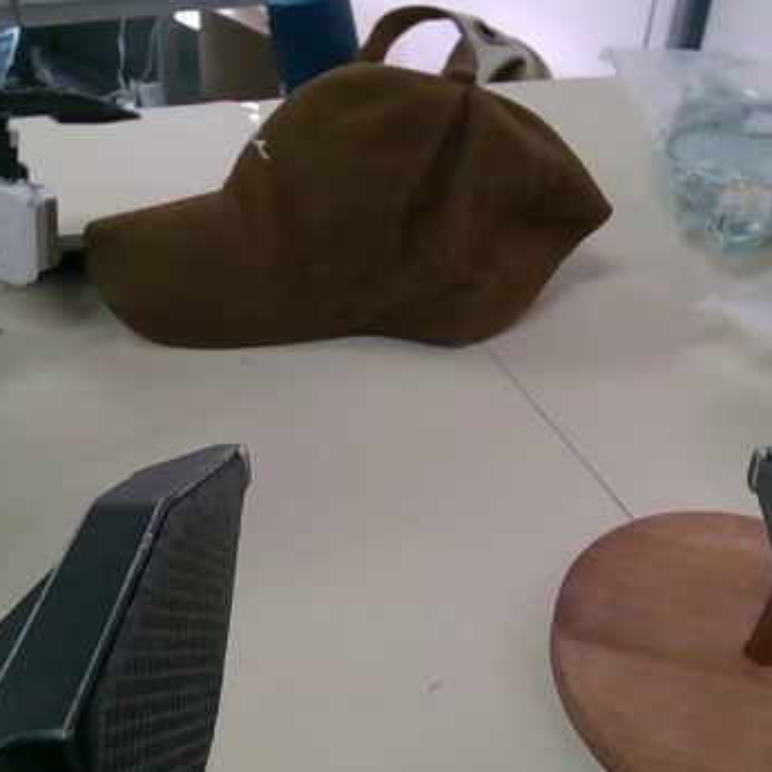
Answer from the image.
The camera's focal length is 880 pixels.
the brown fabric at (400,204) est. width: 14.1 cm.
which nearer the brown fabric at (400,204) or the hat stand: The hat stand.
length estimate for the brown fabric at (400,204): 23.6 cm.
